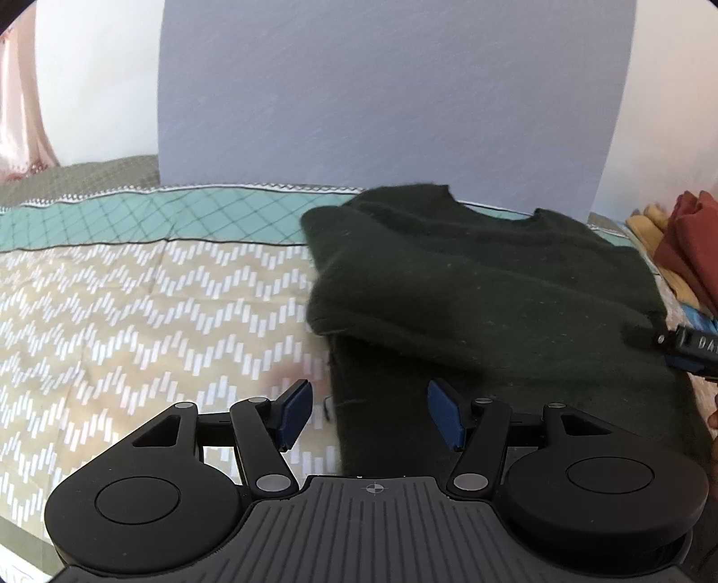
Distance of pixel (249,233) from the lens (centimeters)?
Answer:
29.3
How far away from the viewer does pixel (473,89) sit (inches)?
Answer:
12.2
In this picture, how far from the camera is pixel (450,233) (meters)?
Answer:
0.317
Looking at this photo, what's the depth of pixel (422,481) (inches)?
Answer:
2.5
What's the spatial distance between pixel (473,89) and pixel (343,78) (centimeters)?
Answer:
14.8
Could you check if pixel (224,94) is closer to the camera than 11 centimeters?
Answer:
no
